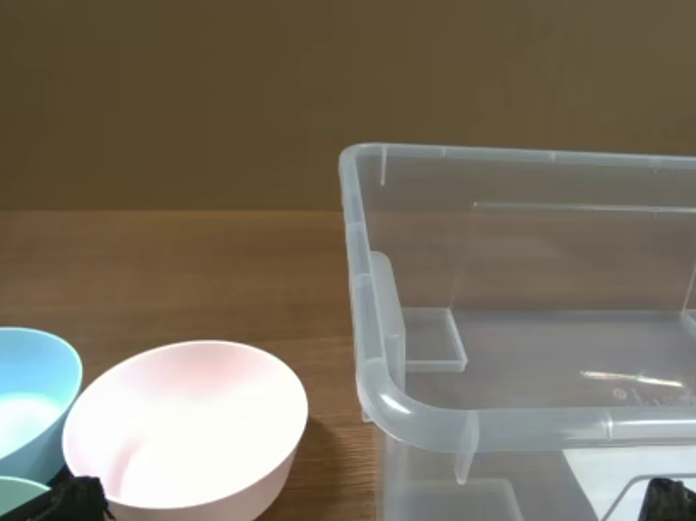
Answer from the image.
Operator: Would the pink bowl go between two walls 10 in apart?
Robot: yes
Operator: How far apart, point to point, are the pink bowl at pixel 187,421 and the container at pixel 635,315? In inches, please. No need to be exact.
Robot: 14 in
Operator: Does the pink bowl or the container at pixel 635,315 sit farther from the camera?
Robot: the container
